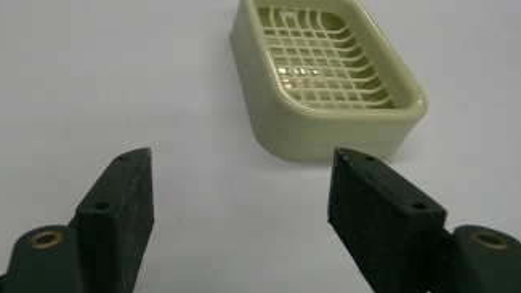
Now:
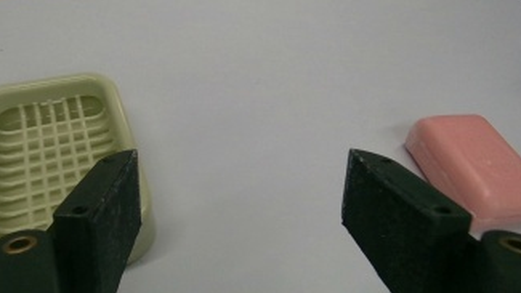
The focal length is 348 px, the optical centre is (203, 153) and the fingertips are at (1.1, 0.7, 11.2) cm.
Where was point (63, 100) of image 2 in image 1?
[307, 11]
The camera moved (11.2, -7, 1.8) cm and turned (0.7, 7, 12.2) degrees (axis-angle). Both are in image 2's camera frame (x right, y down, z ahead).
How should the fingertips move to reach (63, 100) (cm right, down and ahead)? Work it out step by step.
Same point in image 1: (307, 11)
Lens distortion: small
Corrected for the turn = (307, 11) rotated by (-0.7, -7, -12.2) degrees = (231, 5)
Parallax in x = 231 - 63 = 168 px
Pixels from centre = 231 - 203 = 28 px
Depth = (focal length * move right - pixels from centre * move ahead) / parallax = (348 * 11.2 - 28 * 1.8) / 168 = (3897.6 - 50.4) / 168 = 3847.2 / 168 = 22.9 cm
Right of the camera = (x - centre x) * depth / focal length = (63 - 203) * 22.9 / 348 = -9.2 cm
Down from the camera = (y - centre y) * depth / focal length = (100 - 153) * 22.9 / 348 = -3.5 cm
From the fingertips = (right, down, depth) - fingertips = (-9.2, -3.5, 22.9) - (1.1, 0.7, 11.2) = (-10.3, -4.2, 11.7) cm
Between the fingers? no
